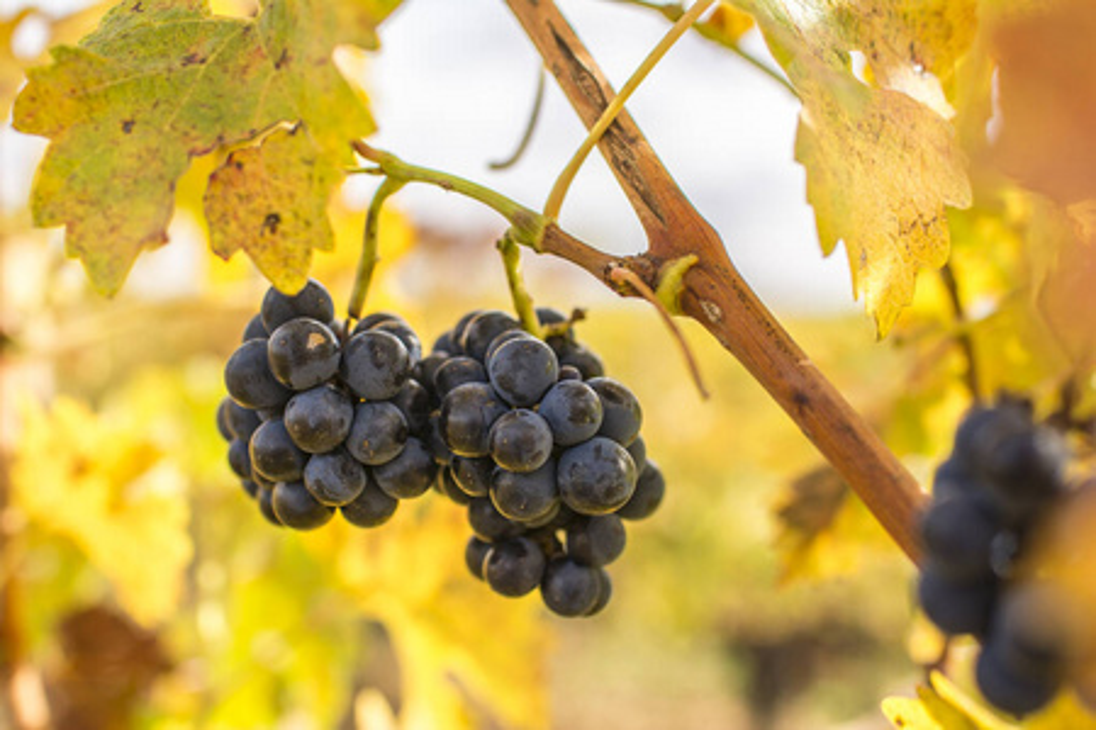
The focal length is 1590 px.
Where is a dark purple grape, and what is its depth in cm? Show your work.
Pixel: (955, 602)
Edges: (919, 585), (990, 616)
Apparent span = √((990 − 919)² + (616 − 585)²) = 77 px
Real span ≈ 1.3 cm
Depth = focal length × real span ÷ apparent span = 1590 × 1.3 ÷ 77 = 26.8 cm
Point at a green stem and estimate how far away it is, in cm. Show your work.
Pixel: (459, 186)
Edges: (354, 147), (544, 227)
Apparent span = √((544 − 354)² + (227 − 147)²) = 206 px
Real span ≈ 4.5 cm
Depth = focal length × real span ÷ apparent span = 1590 × 4.5 ÷ 206 = 34.7 cm
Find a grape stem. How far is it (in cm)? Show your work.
Pixel: (371, 246)
Edges: (351, 317), (388, 178)
Apparent span = √((388 − 351)² + (317 − 178)²) = 144 px
Real span ≈ 3.5 cm
Depth = focal length × real span ÷ apparent span = 1590 × 3.5 ÷ 144 = 38.6 cm
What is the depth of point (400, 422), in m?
0.367
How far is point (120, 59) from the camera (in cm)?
36.0
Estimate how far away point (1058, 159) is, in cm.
30.3
